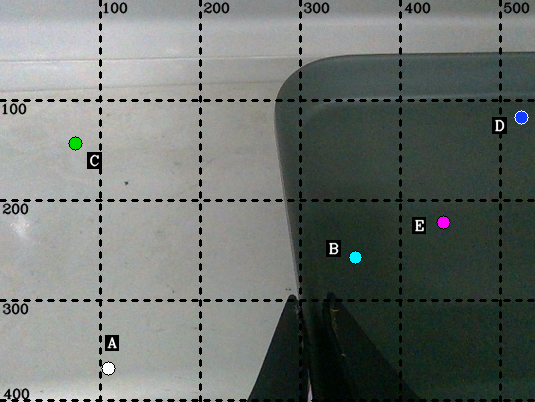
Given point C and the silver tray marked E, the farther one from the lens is point C.
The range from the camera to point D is 159 millimeters.
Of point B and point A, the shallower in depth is point B.
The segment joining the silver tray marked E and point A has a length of 150 millimeters.
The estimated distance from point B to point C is 217 millimeters.
